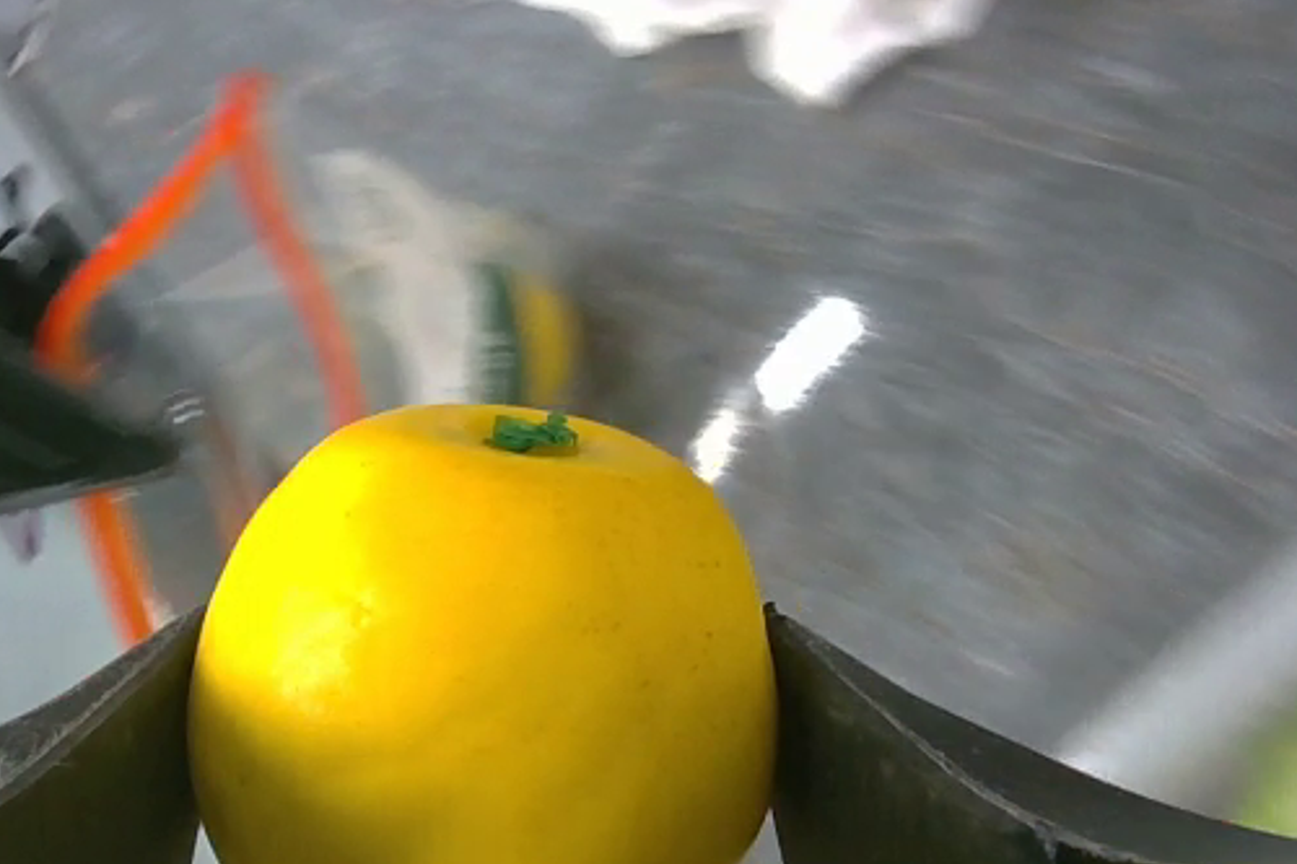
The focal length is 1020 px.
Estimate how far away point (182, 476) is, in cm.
64.0
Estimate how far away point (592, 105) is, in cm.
48.7
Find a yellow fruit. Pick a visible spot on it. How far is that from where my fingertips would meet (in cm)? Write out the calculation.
Where the fingertips would meet: pixel (487, 652), depth ≈ 14.9 cm
Yellow fruit: pixel (486, 717), depth ≈ 10.2 cm
Ahead = object depth − fingertip depth = 10.2 − 14.9 = -4.7 cm
Right of the fingertips ≈ 0.0 cm
Down from the fingertips ≈ 0.0 cm
Straight-line distance = √(ahead² + right² + down²) = √((-4.7)² + 0.0² + 0.0²) = 4.7 cm
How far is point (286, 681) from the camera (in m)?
0.11
